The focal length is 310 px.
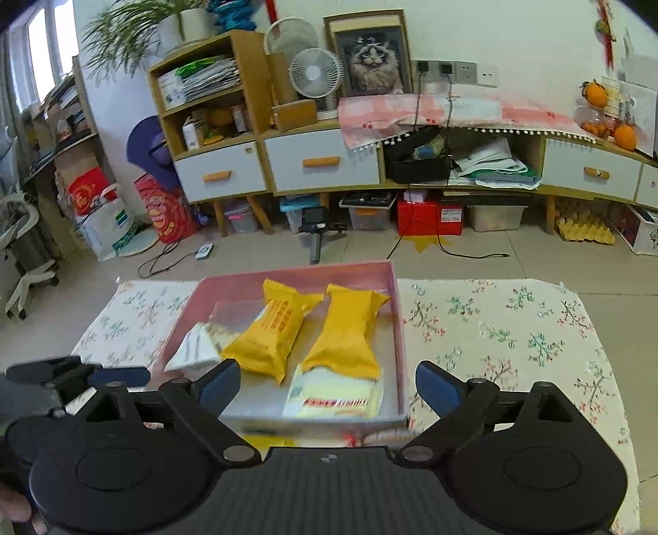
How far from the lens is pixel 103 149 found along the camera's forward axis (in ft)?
4.221

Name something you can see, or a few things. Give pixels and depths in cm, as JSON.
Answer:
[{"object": "small fan", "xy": [315, 75], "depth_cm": 82.6}, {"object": "wooden cabinet", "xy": [320, 165], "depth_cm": 92.8}]

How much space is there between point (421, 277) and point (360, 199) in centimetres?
34.7

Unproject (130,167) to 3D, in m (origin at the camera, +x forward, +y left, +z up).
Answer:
(1.339, 1.122, 0.691)

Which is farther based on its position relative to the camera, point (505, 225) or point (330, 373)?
point (505, 225)

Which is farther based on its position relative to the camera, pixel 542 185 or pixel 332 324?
pixel 542 185

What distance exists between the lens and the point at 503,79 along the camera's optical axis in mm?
797

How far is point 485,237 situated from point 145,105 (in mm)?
1611

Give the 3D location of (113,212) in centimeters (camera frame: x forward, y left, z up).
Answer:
(128.3, 115.3, 41.5)

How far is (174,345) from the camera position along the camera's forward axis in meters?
0.311

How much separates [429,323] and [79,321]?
1.435 metres

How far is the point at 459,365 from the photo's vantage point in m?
0.279

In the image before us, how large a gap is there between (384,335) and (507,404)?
0.245 metres

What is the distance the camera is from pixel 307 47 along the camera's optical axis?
0.844m

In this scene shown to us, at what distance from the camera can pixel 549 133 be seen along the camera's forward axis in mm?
663

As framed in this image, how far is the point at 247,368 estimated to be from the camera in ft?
0.968

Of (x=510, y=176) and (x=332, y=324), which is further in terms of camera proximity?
(x=510, y=176)

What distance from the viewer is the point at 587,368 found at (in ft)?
0.763
